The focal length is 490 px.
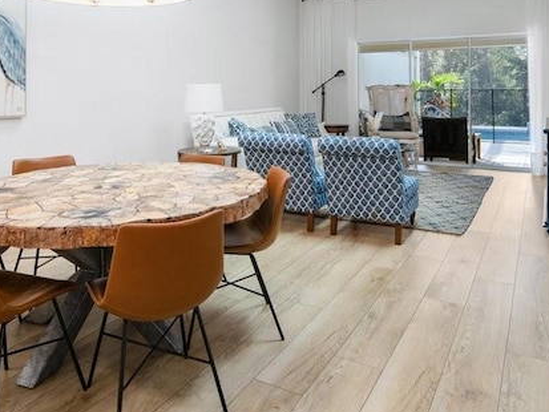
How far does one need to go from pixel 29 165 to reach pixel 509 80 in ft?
23.2

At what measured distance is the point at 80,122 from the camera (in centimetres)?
416

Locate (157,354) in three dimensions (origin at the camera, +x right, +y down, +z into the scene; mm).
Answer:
(-538, 672, 2255)

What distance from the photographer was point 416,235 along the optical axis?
164 inches

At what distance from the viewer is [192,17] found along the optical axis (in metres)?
5.47

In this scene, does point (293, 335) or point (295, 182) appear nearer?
point (293, 335)

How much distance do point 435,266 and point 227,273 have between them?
1429mm

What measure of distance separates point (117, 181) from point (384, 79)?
273 inches

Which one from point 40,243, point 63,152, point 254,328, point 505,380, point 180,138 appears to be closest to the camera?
point 40,243

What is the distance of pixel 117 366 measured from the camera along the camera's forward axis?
215cm

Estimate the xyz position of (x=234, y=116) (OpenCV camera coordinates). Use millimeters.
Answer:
(-530, -1184, 6289)

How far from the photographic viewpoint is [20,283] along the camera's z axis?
73.1 inches

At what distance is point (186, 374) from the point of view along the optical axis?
211cm

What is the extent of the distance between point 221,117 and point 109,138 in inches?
70.2

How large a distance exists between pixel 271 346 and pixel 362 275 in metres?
1.09

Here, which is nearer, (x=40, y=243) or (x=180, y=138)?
(x=40, y=243)

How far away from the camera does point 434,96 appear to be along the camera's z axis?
26.1ft

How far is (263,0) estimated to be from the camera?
23.5 feet

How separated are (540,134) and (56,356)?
23.7 feet

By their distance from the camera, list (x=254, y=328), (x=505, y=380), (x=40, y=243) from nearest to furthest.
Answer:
(x=40, y=243), (x=505, y=380), (x=254, y=328)

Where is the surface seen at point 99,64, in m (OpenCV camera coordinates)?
(-1.60, -1.29, 4.26)

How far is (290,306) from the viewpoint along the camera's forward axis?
2.81 metres
